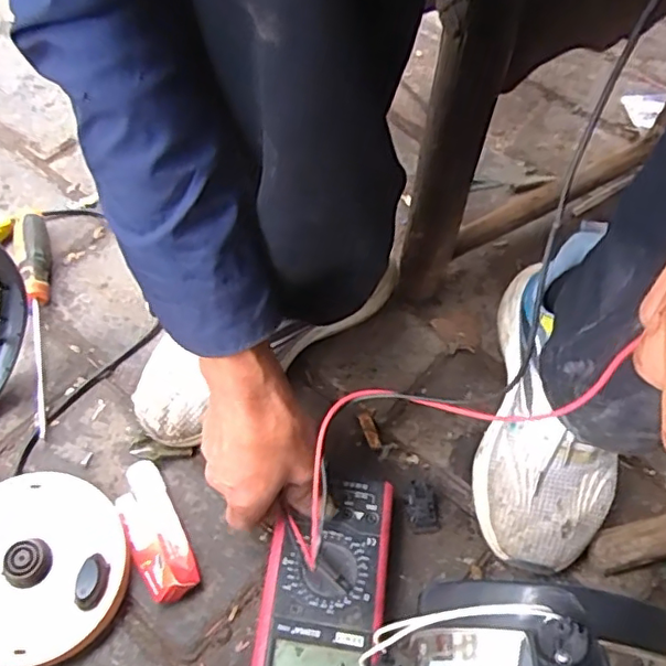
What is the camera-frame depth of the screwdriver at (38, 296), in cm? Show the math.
Opposite edges: (18, 216), (45, 433)
Real span across the line of sight ~ 20.2 cm
Apparent span = sqrt((45 - 18)**2 + (433 - 216)**2) = 219 px
Focal length ~ 620 px
Depth = focal length * real span / apparent span = 620 * 20.2 / 219 = 57.2 cm
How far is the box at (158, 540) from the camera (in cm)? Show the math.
Opposite edges: (127, 470), (181, 599)
Real span across the line of sight ~ 11.0 cm
Apparent span = sqrt((181 - 127)**2 + (599 - 470)**2) = 140 px
Depth = focal length * real span / apparent span = 620 * 11.0 / 140 = 48.7 cm
